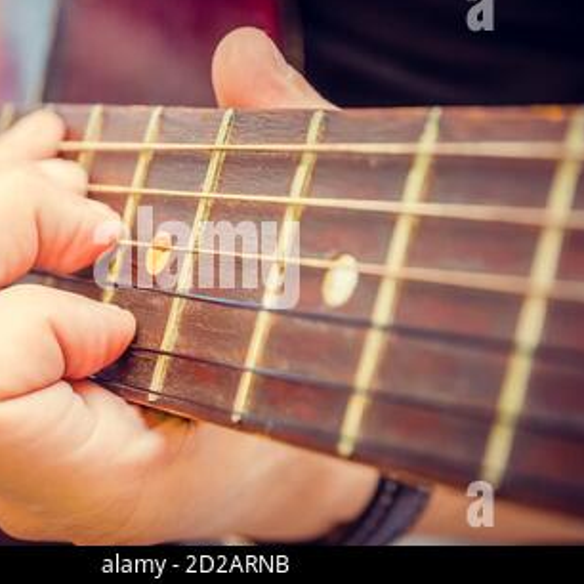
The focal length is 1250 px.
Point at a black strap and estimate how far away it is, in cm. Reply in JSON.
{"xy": [382, 516], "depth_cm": 24.4}
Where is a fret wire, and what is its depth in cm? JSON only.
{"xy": [535, 304], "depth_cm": 15.9}
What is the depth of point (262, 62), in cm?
21.0
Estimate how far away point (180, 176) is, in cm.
20.4
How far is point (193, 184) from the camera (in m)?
0.200
